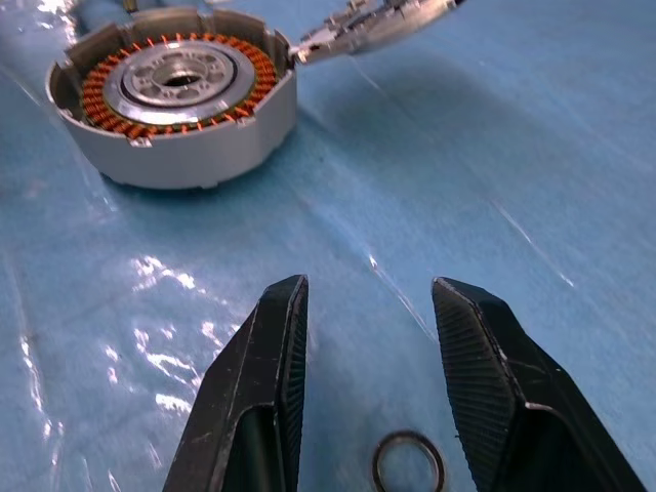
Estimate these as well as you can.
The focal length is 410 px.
Which is at a greater distance from the camera, the spot at x=325, y=264 or the spot at x=362, y=145?
the spot at x=362, y=145
Which is at a greater distance from the camera, the spot at x=557, y=339 or the spot at x=597, y=240?
the spot at x=597, y=240
Which is at a greater distance from the camera, the spot at x=623, y=390 or the spot at x=55, y=98?
the spot at x=55, y=98
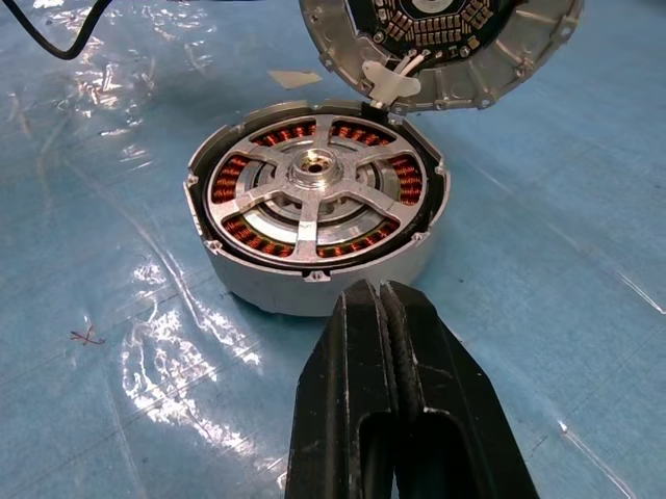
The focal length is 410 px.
Which is at a greater distance from the camera, the spoked rotor at x=315, y=165 or the small pale scrap at x=296, y=78?
the small pale scrap
Which is at a greater distance from the camera, the spot at x=527, y=290 or the spot at x=74, y=194?
the spot at x=74, y=194
Which is at a greater distance from the camera, the spot at x=484, y=124 or the spot at x=56, y=388?
the spot at x=484, y=124
